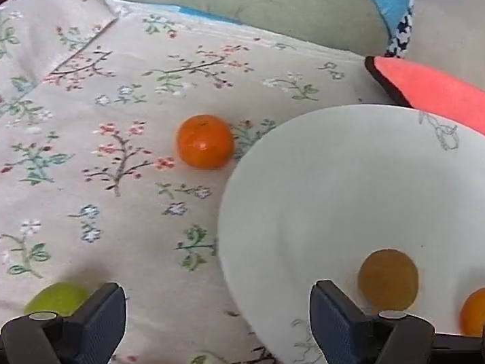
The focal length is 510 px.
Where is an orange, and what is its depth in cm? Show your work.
Position in the image: (206, 141)
Edge pixels: (176, 142), (234, 142)
Apparent size = 234 - 176 = 58 px
Actual size ~ 3.2 cm
Distance from the camera = focal length * actual size / apparent size = 510 * 3.2 / 58 = 28.1 cm
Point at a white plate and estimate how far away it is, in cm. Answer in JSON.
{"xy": [342, 184], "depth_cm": 27.9}
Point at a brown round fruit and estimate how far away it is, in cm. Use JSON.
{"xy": [387, 273], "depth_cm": 21.4}
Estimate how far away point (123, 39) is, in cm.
38.6
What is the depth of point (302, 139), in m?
0.294
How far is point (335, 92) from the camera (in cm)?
35.6
